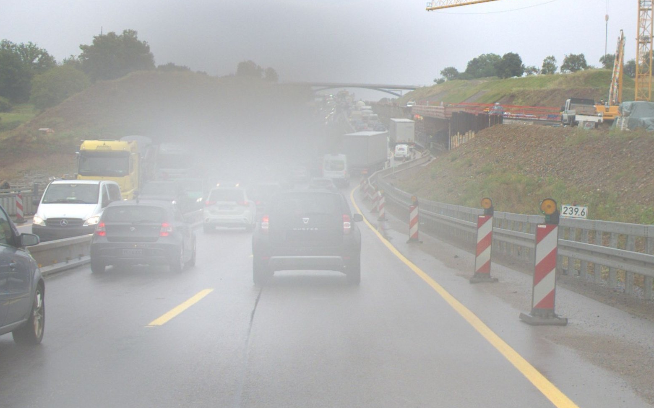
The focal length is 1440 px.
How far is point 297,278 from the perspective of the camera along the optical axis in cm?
2308

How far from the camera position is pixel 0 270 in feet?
34.3

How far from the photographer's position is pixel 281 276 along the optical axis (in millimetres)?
23000

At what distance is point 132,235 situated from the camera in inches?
1031

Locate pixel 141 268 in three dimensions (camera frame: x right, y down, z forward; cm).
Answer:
(-338, 117, 2624)

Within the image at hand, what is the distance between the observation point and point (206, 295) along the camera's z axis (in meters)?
21.1

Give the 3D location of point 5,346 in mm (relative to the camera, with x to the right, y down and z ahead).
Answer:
(-2322, 1022, 10427)

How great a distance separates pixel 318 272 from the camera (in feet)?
76.1

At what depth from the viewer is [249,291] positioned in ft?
74.9

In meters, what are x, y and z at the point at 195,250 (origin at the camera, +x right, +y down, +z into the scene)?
(-2.42, 0.85, 26.51)

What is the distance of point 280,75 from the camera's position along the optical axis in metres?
23.0

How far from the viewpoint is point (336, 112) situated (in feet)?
75.7
